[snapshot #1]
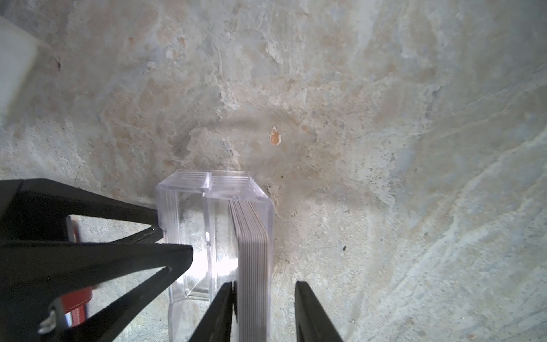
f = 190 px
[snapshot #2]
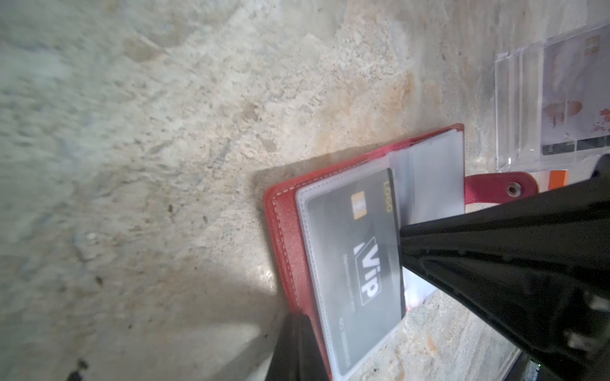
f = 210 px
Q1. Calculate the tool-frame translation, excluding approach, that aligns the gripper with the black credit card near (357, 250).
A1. Right by 30 mm; up by 24 mm.

